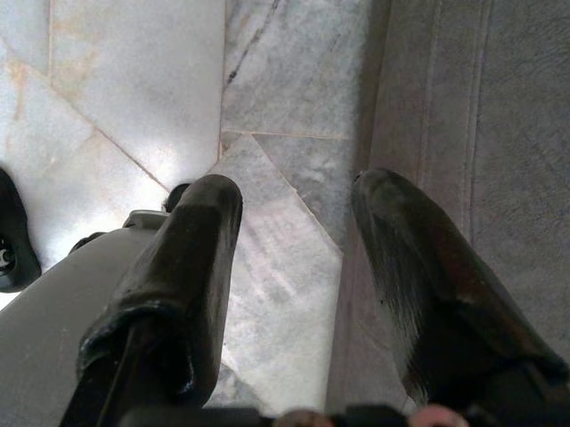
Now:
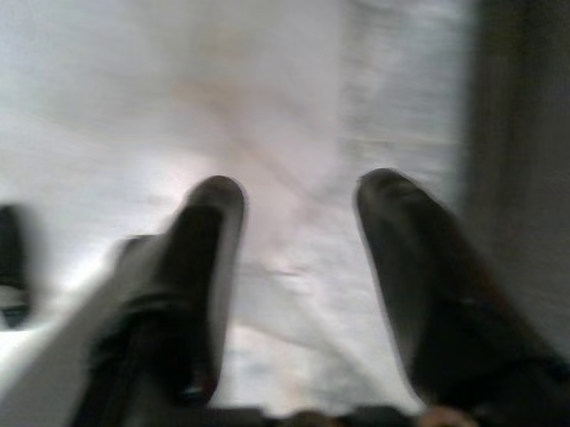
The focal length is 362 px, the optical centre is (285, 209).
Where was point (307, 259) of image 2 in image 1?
hidden
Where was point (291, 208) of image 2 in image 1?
hidden
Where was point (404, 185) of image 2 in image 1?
on the gripper
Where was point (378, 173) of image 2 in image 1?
on the gripper
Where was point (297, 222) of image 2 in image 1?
hidden
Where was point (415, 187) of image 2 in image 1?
on the gripper
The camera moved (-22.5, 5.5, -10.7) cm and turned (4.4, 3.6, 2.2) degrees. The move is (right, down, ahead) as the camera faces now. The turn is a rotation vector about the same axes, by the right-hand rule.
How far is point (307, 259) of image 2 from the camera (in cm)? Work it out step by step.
In image 1: hidden, so can't triangulate
Depth by eye ≈ 71.5 cm
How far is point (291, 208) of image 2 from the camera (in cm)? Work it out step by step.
In image 1: hidden, so can't triangulate
Depth by eye ≈ 70.1 cm
